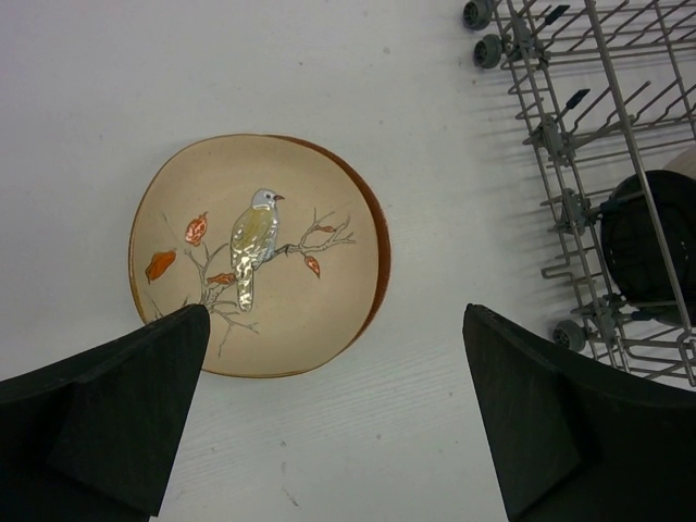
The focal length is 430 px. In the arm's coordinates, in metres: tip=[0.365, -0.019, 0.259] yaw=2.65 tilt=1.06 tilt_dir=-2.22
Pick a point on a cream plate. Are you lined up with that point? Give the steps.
Cream plate: at (259, 228)
Where the gripper would land if lowered straight down: (279, 325)
Error right in the image ≈ -0.018 m
Error up in the image ≈ 0.079 m
Image right, in the arm's axes = (cos(yaw), sin(yaw)) = (cos(2.65), sin(2.65)) = (-0.882, 0.472)
Image up, in the arm's axes = (-sin(yaw), cos(yaw)) = (-0.472, -0.882)
Move = error right × image right + error up × image up = -0.018 × (-0.882, 0.472) + 0.079 × (-0.472, -0.882) = (-0.021, -0.078) m
New position = tip + move = (0.365, -0.019) + (-0.021, -0.078) = (0.344, -0.097) m
Length of the move = √((-0.021)² + (-0.078)²) = 0.081 m
Lined up (within 0.02 m)? 0.081 ≥ 0.02, so no
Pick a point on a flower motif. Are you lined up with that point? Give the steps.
Flower motif: at (197, 228)
Where the gripper would land if lowered straight down: (279, 325)
Error right in the image ≈ -0.066 m
Error up in the image ≈ 0.074 m
Image right, in the arm's axes = (cos(yaw), sin(yaw)) = (cos(2.65), sin(2.65)) = (-0.882, 0.472)
Image up, in the arm's axes = (-sin(yaw), cos(yaw)) = (-0.472, -0.882)
Move = error right × image right + error up × image up = -0.066 × (-0.882, 0.472) + 0.074 × (-0.472, -0.882) = (0.023, -0.096) m
New position = tip + move = (0.365, -0.019) + (0.023, -0.096) = (0.388, -0.115) m
Length of the move = √(0.023² + (-0.096)²) = 0.099 m
Lined up (within 0.02 m)? 0.099 ≥ 0.02, so no
